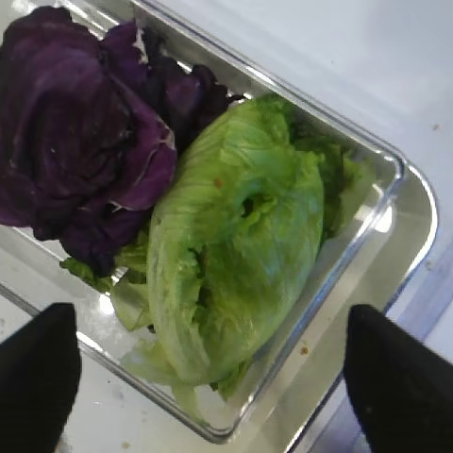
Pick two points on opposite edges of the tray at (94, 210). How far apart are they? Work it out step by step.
Actual size: about 16.6 cm
Opposite edges: (25, 309), (215, 41)
Apparent size = sqrt((215 - 25)^2 + (309 - 41)^2) = 329 px
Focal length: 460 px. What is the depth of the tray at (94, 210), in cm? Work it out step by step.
Depth = focal length * actual size / apparent size = 460 * 16.6 / 329 = 23.2 cm
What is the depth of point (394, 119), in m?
0.224
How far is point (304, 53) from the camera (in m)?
0.227
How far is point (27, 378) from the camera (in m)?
0.090
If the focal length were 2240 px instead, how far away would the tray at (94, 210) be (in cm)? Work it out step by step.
Depth = focal length * actual size / apparent size = 2240 * 16.6 / 329 = 113.0 cm
